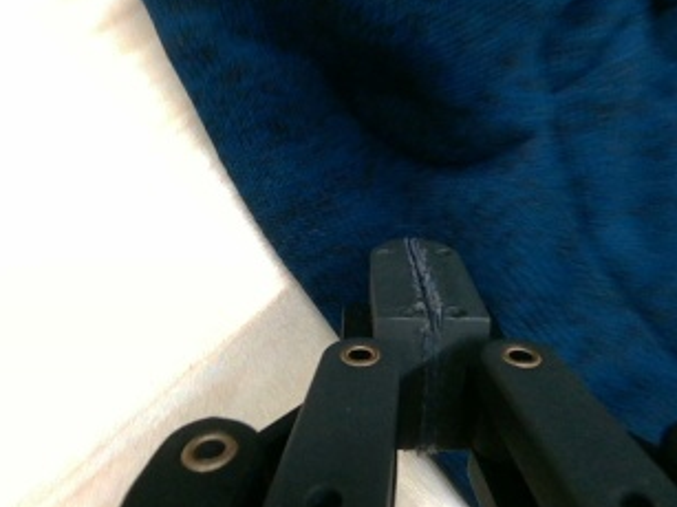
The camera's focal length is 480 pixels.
Question: How far is point (283, 153) from me, looking through this camera?
Answer: roughly 125mm

Question: What's the depth to point (563, 267)?
Answer: roughly 112mm

Question: Looking at this photo, what's the depth of point (186, 411)?
Answer: roughly 108mm

Question: At what distance from the camera does point (241, 404) appear?
Answer: roughly 109mm

Question: how far is point (283, 153) from point (563, 267) in real life
Answer: roughly 76mm

